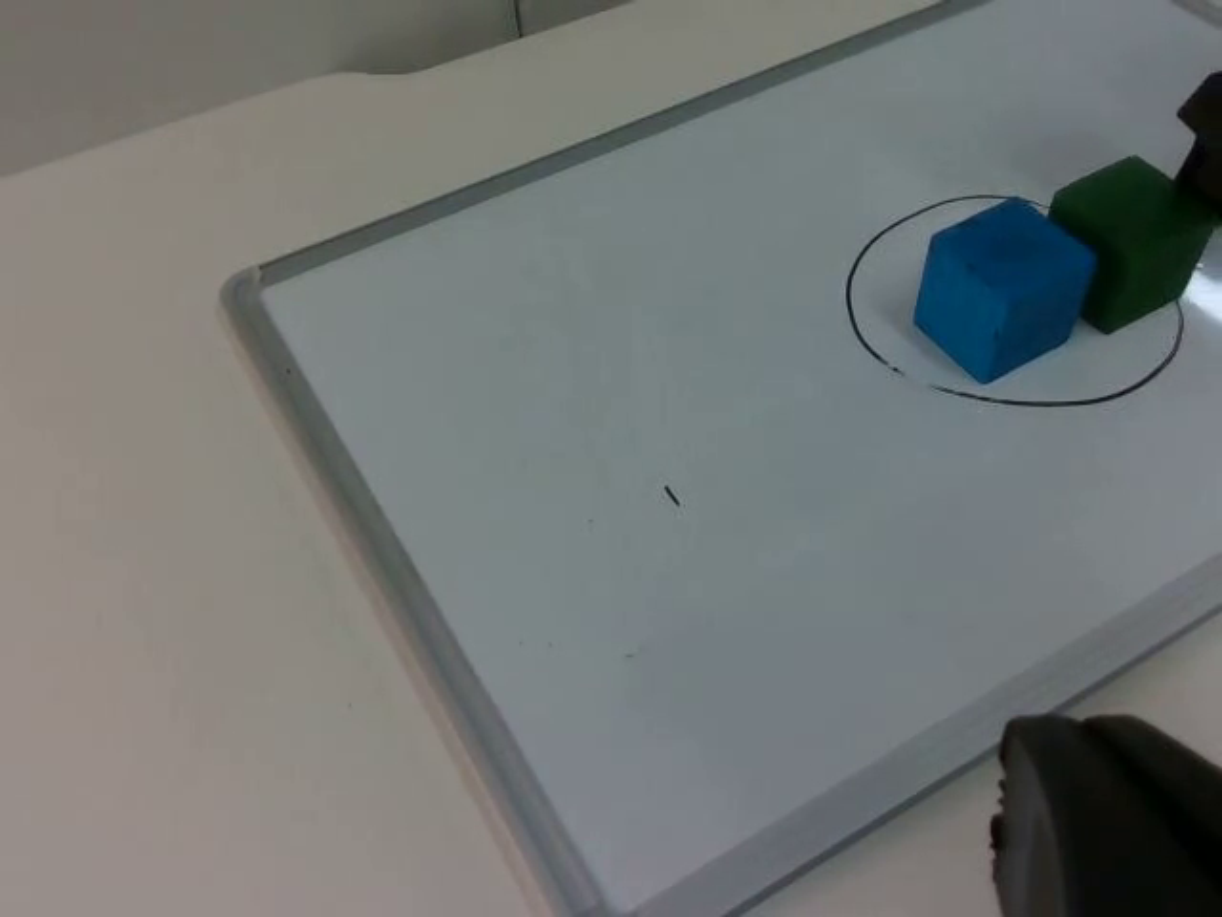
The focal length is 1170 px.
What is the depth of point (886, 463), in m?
0.488
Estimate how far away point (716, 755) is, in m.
0.409
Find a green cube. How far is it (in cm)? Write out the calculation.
Location: (1148, 230)
Opposite edges: (1101, 171), (1167, 303)
Size in the image = √((1167 − 1101)² + (303 − 171)²) = 148 px
True size ≈ 6.6 cm
Distance from the camera = focal length × true size / size in the image = 1170 × 6.6 / 148 = 52.2 cm
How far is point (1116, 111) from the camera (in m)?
0.640
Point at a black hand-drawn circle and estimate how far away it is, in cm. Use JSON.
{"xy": [965, 199], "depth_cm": 59.9}
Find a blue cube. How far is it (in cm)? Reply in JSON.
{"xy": [1007, 276], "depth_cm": 48.2}
